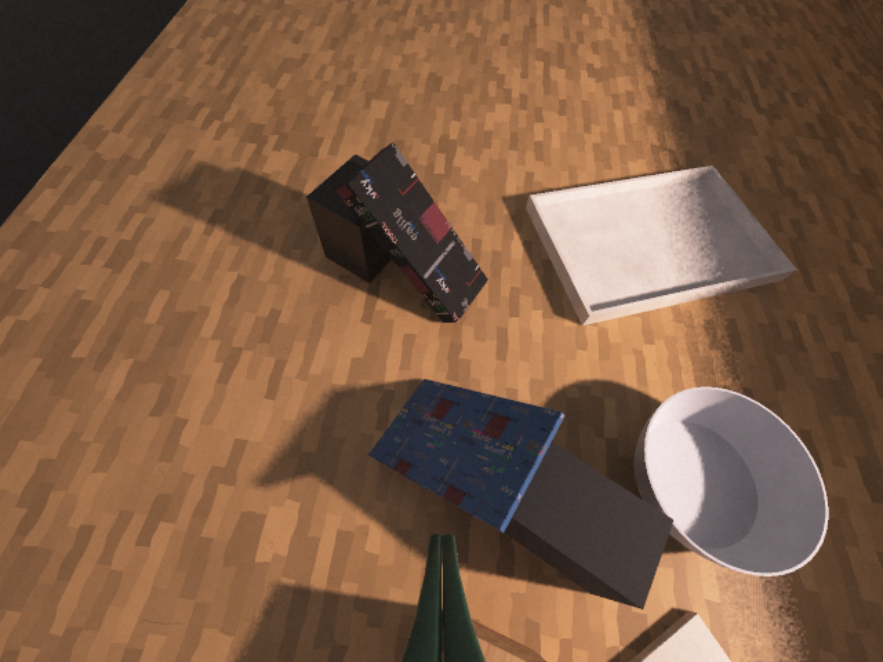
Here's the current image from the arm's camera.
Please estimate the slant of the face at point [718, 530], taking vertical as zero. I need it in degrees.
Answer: 90
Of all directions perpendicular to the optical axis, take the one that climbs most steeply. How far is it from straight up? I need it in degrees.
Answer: 62
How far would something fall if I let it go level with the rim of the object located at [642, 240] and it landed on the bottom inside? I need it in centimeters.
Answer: 1.5
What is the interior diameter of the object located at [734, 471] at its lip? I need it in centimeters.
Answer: 12.1
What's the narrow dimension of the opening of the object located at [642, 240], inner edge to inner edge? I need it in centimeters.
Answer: 14.5
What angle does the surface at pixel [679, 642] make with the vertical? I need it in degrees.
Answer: 89
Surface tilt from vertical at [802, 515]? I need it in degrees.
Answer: 15
